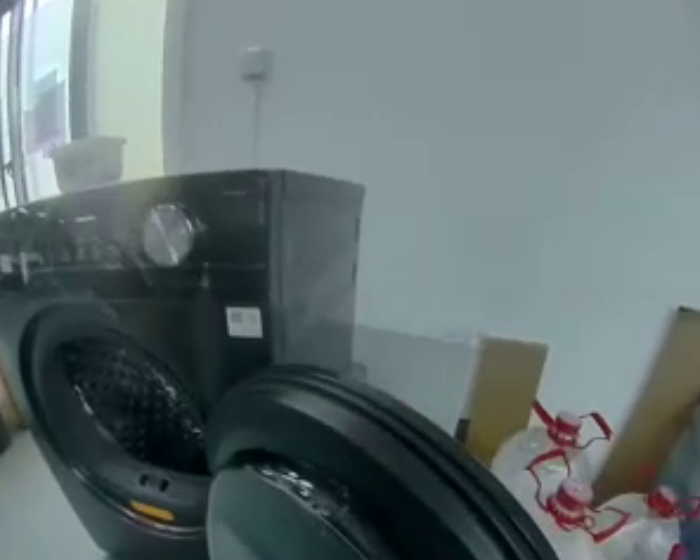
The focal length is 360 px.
Looking at the spot at <462, 504> and the spot at <566, 168>, what sits nearer the lens is the spot at <462, 504>.
The z-distance from the camera to the spot at <403, 282> is 1.136 meters.
Taking depth into account, the spot at <346, 142> and the spot at <464, 317> are 0.633 meters apart.
As the crow flies, the spot at <138, 445> to the spot at <462, 504> is 0.686 meters.
Comparing the spot at <192, 554> and the spot at <464, 317>, the smaller distance from the camera belongs to the spot at <192, 554>.
